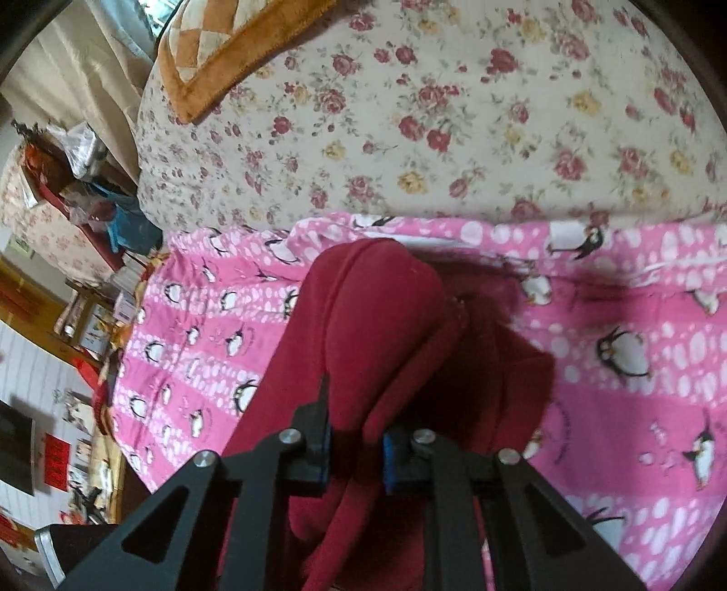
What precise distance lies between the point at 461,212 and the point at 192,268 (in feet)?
1.884

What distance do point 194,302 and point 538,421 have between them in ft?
1.975

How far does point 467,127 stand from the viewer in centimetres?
18.0

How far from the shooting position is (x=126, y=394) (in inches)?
18.32

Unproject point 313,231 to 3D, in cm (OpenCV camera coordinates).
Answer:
(-3.9, -8.4, 28.4)

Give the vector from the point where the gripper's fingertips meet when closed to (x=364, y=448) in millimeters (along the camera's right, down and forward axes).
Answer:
(3, 9, -44)

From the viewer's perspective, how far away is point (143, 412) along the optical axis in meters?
0.460

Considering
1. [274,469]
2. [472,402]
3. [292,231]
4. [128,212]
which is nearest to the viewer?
[274,469]

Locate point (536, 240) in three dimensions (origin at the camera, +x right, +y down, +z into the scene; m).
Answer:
(0.146, -0.055, 0.178)

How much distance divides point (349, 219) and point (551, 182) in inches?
7.88

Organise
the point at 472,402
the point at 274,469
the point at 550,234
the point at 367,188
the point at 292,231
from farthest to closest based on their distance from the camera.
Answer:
the point at 292,231 > the point at 367,188 > the point at 550,234 > the point at 472,402 > the point at 274,469

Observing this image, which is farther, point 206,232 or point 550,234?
point 206,232

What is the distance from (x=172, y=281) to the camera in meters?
0.553

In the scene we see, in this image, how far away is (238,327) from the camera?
41.8 cm

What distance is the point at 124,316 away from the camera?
1.840 feet

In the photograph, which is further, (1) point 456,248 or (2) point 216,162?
(2) point 216,162

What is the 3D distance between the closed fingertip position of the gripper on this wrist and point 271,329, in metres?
0.265

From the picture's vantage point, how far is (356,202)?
270 mm

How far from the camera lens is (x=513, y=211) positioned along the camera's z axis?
18.0cm

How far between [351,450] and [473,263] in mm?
193

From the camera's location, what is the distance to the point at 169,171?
1.568ft

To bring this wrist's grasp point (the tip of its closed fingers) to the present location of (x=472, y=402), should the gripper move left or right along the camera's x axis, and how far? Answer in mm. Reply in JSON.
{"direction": "right", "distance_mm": 69}

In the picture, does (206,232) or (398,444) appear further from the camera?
(206,232)

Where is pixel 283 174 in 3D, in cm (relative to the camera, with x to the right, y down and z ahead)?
(-8.6, -17.2, 31.6)

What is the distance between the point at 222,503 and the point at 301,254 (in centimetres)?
29.4

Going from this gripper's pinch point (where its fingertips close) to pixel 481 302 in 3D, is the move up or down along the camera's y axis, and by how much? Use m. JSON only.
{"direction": "up", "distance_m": 0.043}

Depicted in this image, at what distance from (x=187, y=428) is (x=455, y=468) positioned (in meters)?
0.430
